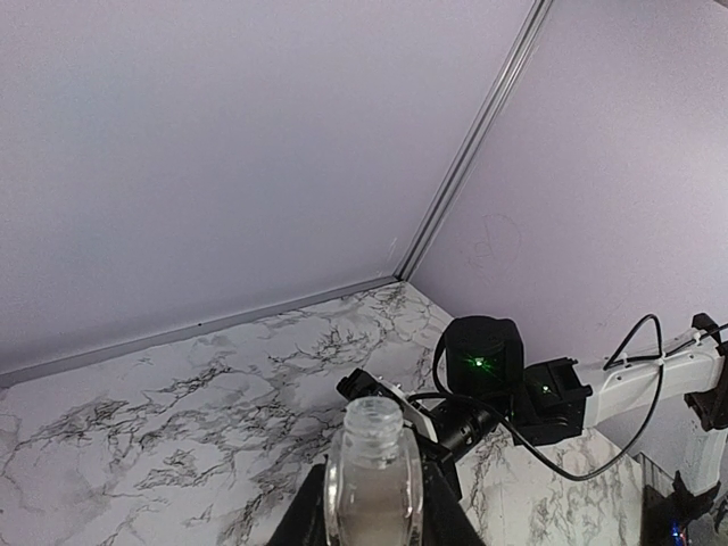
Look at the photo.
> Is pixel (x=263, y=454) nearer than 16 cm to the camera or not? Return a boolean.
False
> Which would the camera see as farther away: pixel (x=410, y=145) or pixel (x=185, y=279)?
Pixel (x=410, y=145)
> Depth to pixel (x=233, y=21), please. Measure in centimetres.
30 cm
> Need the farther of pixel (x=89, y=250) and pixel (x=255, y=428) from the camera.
Pixel (x=255, y=428)
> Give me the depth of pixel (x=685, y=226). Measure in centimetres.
57 cm
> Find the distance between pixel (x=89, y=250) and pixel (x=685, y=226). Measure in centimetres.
95 cm
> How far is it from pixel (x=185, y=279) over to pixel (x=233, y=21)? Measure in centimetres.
32 cm
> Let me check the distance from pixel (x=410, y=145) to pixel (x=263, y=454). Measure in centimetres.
55 cm
